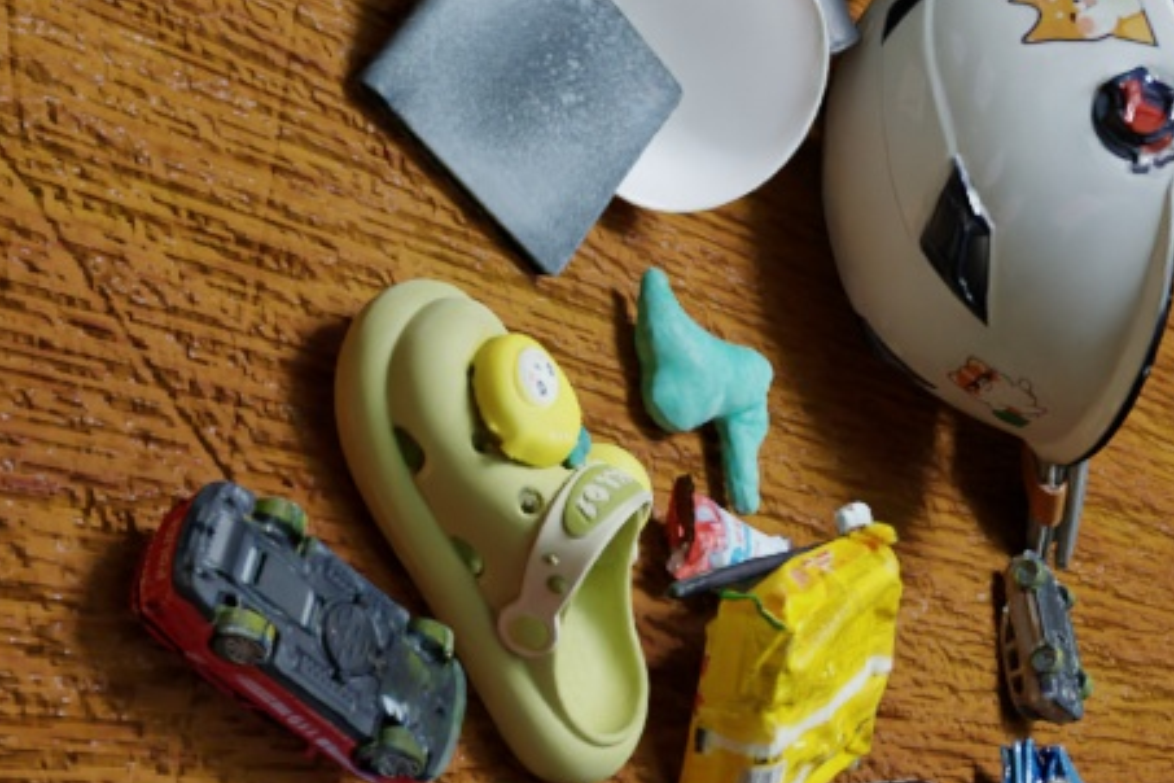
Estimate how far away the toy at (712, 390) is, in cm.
98.9
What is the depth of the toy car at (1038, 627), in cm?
120.3
